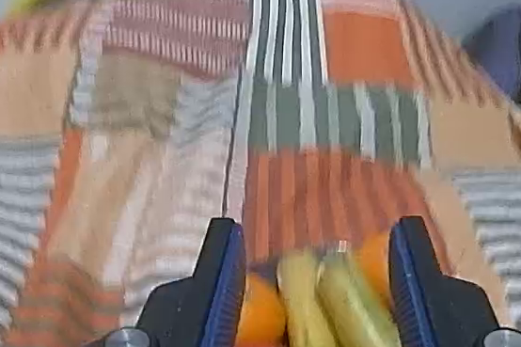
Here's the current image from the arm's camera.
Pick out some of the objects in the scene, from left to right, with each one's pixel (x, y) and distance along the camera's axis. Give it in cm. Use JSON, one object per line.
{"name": "orange fruit", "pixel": [262, 313], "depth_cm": 34.8}
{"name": "orange fruit", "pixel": [371, 257], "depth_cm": 39.1}

